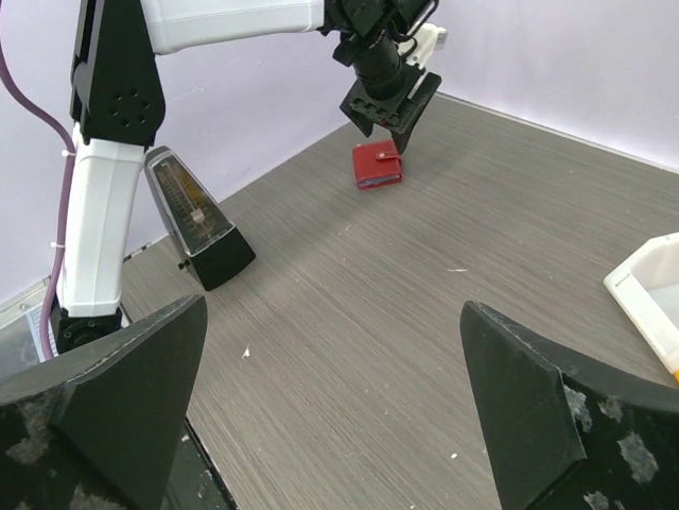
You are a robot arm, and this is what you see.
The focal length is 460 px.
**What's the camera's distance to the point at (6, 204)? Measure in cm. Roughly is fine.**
Roughly 69 cm.

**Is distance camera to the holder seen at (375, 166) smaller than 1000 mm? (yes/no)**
yes

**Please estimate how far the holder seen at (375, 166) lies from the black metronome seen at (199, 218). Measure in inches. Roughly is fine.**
Best guess: 12 in.

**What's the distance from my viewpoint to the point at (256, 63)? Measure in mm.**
It's 823 mm away.

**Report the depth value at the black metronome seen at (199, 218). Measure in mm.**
Around 629 mm.

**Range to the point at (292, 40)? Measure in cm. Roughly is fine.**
The point at (292, 40) sits about 84 cm away.

